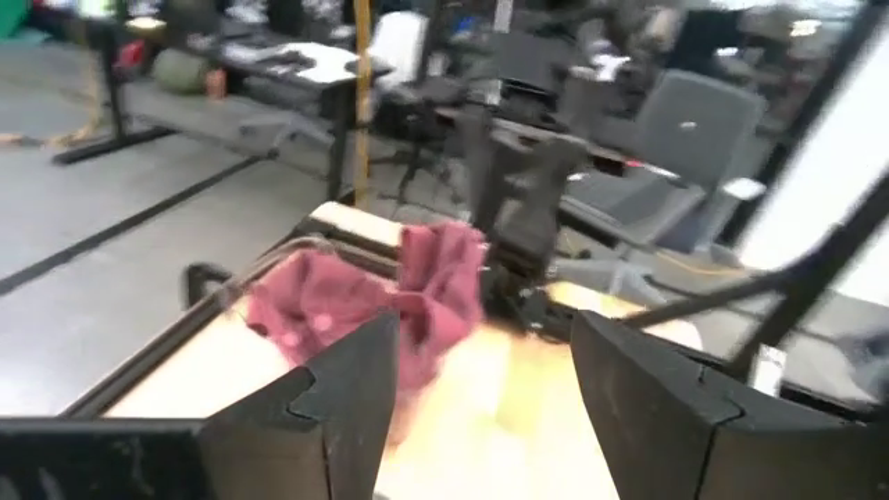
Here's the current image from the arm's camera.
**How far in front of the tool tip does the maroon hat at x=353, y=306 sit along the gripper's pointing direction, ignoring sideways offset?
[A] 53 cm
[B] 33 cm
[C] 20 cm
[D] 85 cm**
[B]

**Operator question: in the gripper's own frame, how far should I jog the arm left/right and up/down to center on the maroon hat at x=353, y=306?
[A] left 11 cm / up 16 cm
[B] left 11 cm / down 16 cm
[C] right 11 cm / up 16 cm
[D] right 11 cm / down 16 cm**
[B]

